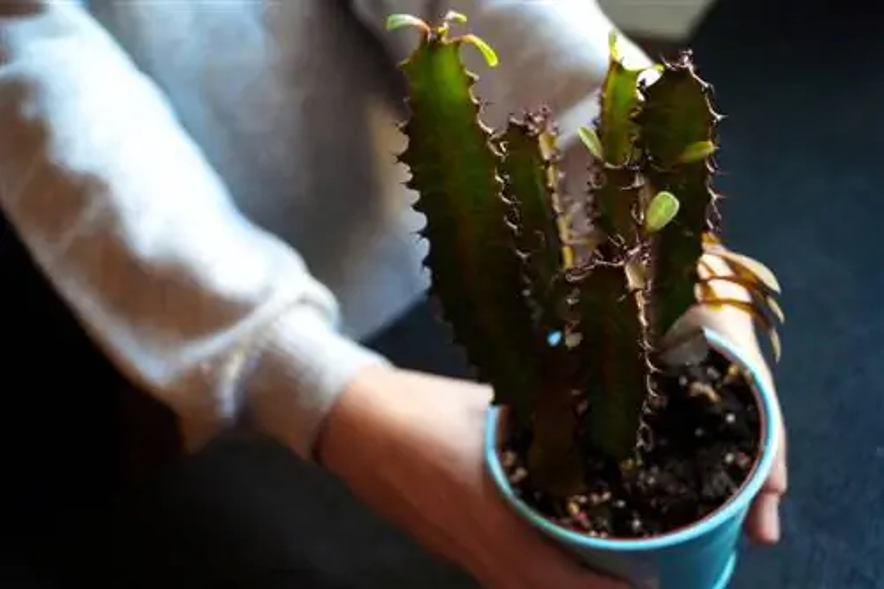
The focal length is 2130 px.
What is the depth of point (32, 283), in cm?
116.6
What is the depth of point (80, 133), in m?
0.964
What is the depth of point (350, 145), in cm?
111.7
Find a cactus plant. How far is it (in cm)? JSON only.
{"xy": [568, 278], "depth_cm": 82.0}
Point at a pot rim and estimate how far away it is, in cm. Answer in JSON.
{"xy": [683, 531], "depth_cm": 87.1}
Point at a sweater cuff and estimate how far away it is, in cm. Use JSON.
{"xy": [301, 377], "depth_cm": 95.3}
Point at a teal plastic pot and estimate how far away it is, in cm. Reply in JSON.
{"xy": [676, 547], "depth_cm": 87.3}
